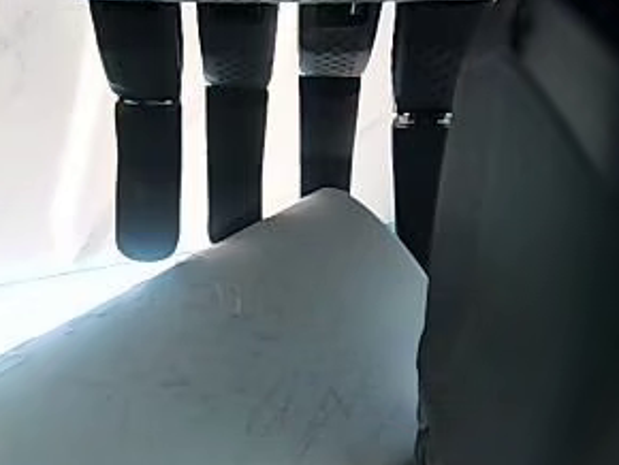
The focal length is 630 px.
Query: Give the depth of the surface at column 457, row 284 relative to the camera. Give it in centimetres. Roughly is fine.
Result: Estimated at 7 centimetres.
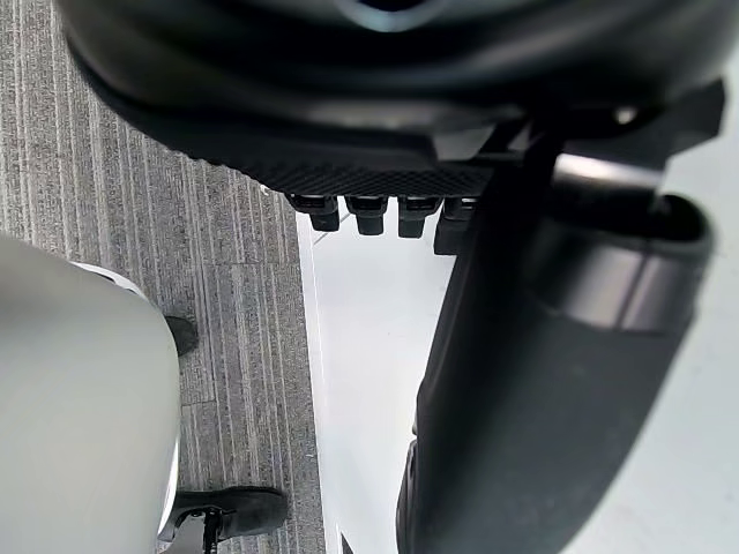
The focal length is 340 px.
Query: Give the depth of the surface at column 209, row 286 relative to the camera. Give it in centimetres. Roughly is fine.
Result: Estimated at 56 centimetres.
